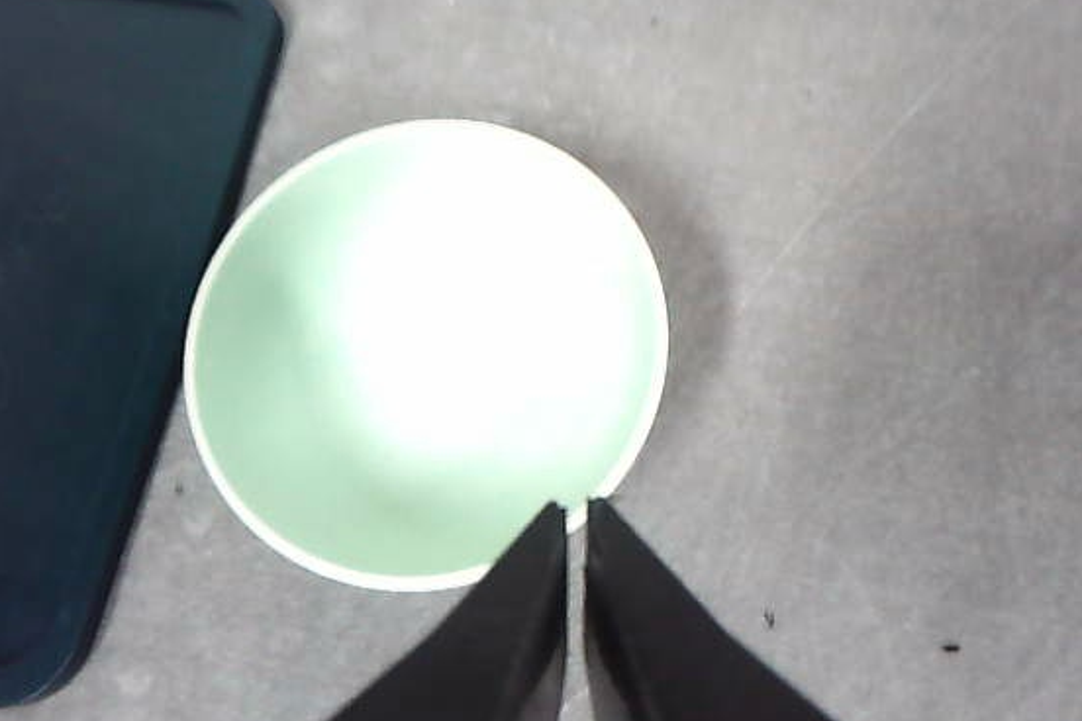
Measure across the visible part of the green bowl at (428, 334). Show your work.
Actual span ~ 14.2 cm
Edges: (207, 464), (643, 237)
Span in the image = sqrt((643 - 207)**2 + (464 - 237)**2) = 492 px
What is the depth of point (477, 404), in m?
0.298
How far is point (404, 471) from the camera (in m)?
0.293
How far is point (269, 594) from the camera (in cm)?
28.4
